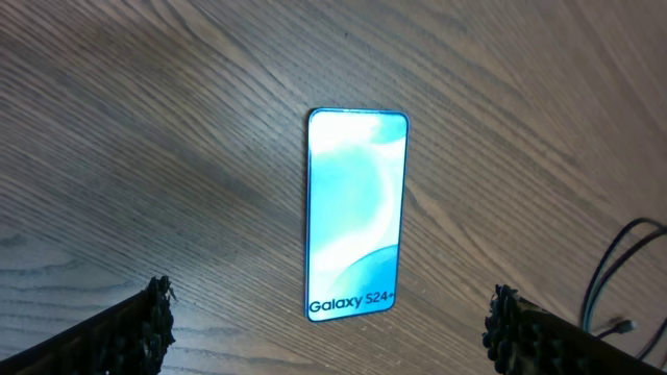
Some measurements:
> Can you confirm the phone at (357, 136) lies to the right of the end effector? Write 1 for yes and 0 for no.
1
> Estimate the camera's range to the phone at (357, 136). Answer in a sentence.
From the viewpoint of this photo, the phone at (357, 136) is 23.7 centimetres away.
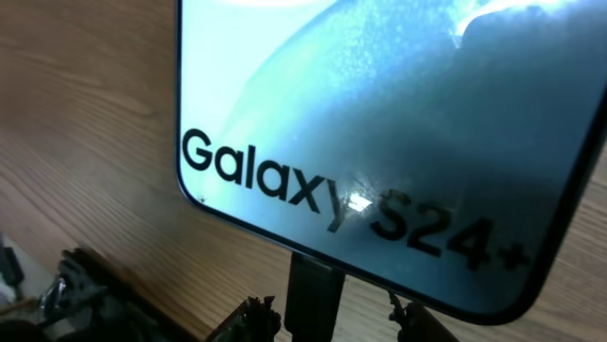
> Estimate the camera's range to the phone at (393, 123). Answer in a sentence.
From the viewpoint of this photo, the phone at (393, 123) is 5.5 centimetres away.
